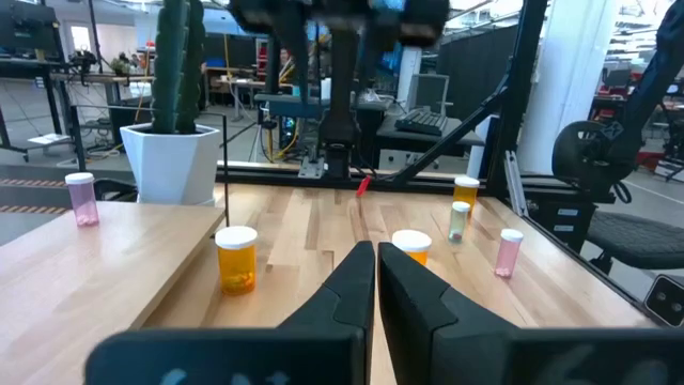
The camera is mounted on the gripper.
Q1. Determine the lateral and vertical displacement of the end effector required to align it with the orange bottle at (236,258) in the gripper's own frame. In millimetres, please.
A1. Go 138 millimetres left and 151 millimetres down.

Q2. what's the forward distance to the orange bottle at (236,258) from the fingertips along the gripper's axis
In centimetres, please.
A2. 26.0 centimetres forward.

